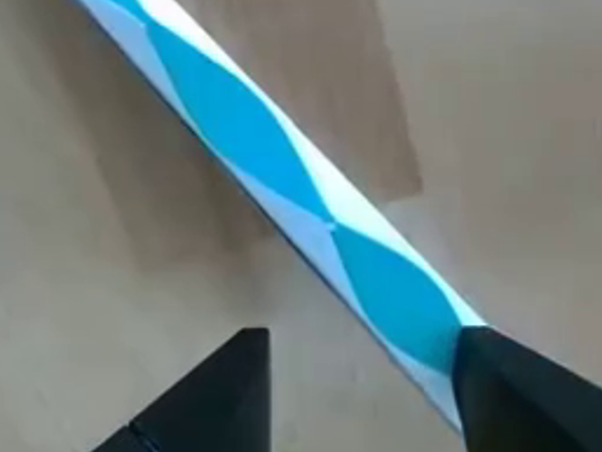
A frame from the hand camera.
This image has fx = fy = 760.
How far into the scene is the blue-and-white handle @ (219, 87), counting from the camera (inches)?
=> Maybe 3.7in.
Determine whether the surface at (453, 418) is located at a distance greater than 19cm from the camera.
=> No.
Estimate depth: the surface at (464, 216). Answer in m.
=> Roughly 0.111m.
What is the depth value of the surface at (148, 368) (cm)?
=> It's about 11.9cm away.
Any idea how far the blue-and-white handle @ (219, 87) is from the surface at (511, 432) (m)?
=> Straight line: 0.053m.
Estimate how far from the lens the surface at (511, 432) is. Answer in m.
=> 0.088m or so.
